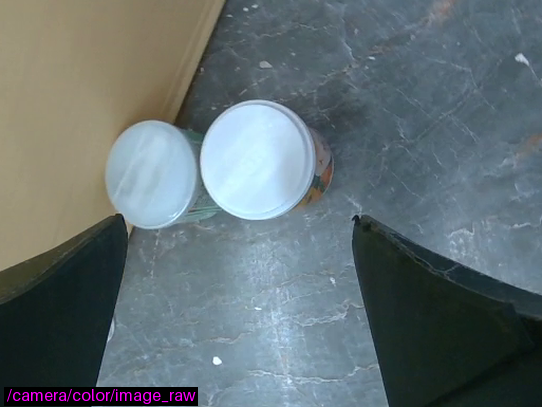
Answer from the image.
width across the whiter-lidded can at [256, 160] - 6.6 cm
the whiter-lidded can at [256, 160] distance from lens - 22.5 cm
